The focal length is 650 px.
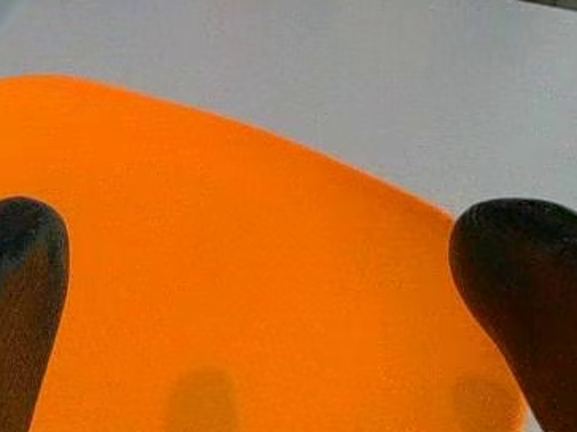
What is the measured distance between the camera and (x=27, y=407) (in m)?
0.084

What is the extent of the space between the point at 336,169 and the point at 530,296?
0.575 ft

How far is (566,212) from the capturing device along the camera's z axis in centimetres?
9.4

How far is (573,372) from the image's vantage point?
8.3 centimetres

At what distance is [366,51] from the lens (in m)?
0.417

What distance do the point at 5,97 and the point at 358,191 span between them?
143mm

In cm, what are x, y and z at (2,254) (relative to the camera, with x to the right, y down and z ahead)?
(-3.4, 0.5, 7.4)

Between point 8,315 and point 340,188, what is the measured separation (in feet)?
0.630

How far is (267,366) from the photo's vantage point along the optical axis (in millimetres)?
183

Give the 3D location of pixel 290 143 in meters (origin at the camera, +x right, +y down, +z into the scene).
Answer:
(0.000, -0.030, 0.270)

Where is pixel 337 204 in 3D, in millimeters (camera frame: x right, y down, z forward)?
(19, -5, 249)

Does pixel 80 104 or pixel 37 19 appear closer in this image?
pixel 80 104

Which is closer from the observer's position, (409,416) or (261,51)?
(409,416)

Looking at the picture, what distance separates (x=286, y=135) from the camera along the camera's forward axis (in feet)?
0.971

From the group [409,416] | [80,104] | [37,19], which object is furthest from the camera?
[37,19]

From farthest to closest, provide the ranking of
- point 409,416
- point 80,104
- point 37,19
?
point 37,19, point 80,104, point 409,416

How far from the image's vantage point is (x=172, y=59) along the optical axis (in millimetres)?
343

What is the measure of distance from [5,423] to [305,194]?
18.4 centimetres

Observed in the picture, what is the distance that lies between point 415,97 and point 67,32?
0.659ft

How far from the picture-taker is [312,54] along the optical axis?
392 mm

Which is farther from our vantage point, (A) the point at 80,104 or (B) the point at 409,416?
(A) the point at 80,104

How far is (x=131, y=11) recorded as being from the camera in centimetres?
39.0
